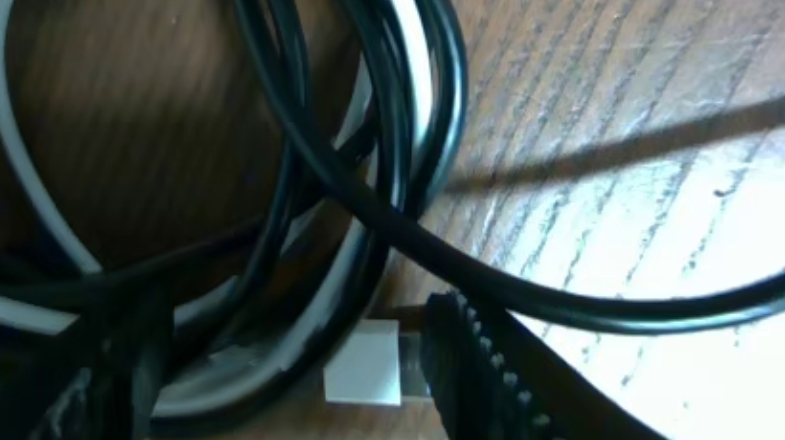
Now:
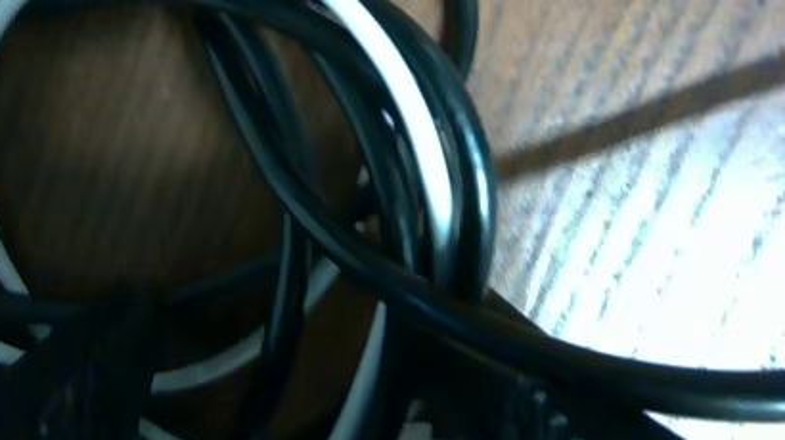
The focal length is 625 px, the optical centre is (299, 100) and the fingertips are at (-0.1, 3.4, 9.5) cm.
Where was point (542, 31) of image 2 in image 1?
out of view
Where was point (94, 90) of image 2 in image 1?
[108, 18]
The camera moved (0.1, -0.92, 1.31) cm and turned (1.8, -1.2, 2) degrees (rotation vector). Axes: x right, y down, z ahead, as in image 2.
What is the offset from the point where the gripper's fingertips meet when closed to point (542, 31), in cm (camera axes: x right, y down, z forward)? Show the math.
In image 1: out of view, so can't triangulate
Depth: about 9.6 cm
Right of the camera = (x - centre x) * depth / focal length = (542 - 299) * 9.6 / 625 = 3.7 cm
Down from the camera = (y - centre y) * depth / focal length = (31 - 100) * 9.6 / 625 = -1.1 cm
Offset = (right, down, depth) - fingertips = (3.7, -1.1, 9.6) - (-0.1, 3.4, 9.5) = (3.8, -4.5, 0.1) cm
Between the fingers? no
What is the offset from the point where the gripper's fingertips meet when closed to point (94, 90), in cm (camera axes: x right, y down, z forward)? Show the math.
In image 1: (108, 18)
Lens distortion: small
With the camera's turn undone = (108, 18) rotated by (-1.8, 1.2, -2) degrees = (120, 45)
Disparity in y = 45 - 90 = -45 px
Pixels from centre = 45 - 100 = -55 px
Depth = (focal length * move down - pixels from centre * move ahead) / disparity = (625 * (-0.92) - (-55) * 1.31) / (-45) = (-575 - (-72.05)) / (-45) = -502.95 / (-45) = 11.2 cm
Right of the camera = (x - centre x) * depth / focal length = (94 - 299) * 11.2 / 625 = -3.7 cm
Down from the camera = (y - centre y) * depth / focal length = (90 - 100) * 11.2 / 625 = -0.2 cm
Offset = (right, down, depth) - fingertips = (-3.7, -0.2, 11.2) - (-0.1, 3.4, 9.5) = (-3.6, -3.6, 1.7) cm
Between the fingers? no
